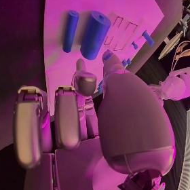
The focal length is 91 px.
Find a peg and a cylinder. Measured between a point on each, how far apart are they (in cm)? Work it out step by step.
Peg: at (70, 30), depth: about 10.2 cm
Cylinder: at (95, 34), depth: about 11.5 cm
Gap in the image plane: about 3.1 cm
Depth gap = 11.5 - 10.2 = 1.3 cm
Straight-line distance = sqrt(gap in the image plane^2 + depth gap^2) = sqrt(3.1^2 + 1.3^2) = 3.4 cm
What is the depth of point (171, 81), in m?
0.323
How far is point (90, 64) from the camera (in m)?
0.223
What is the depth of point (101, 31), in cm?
11.3
